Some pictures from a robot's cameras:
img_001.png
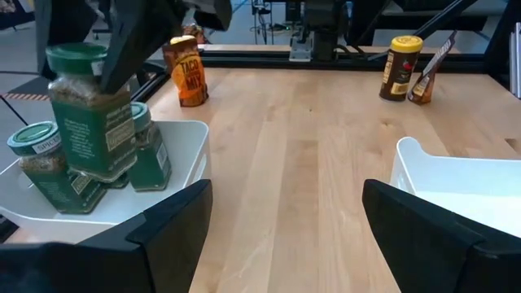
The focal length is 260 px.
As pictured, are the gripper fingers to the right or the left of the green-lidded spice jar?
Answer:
right
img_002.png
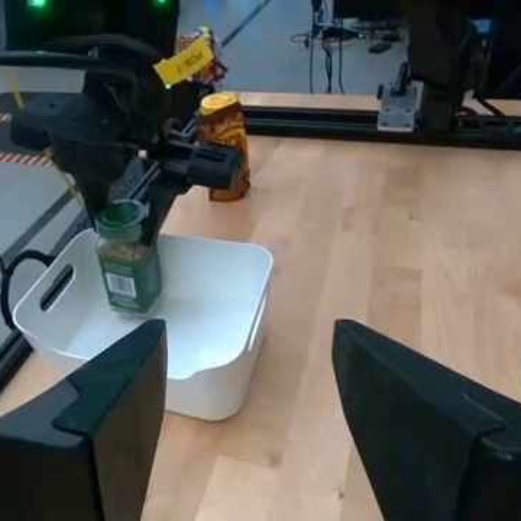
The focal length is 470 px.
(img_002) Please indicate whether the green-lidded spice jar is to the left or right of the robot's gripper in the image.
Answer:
left
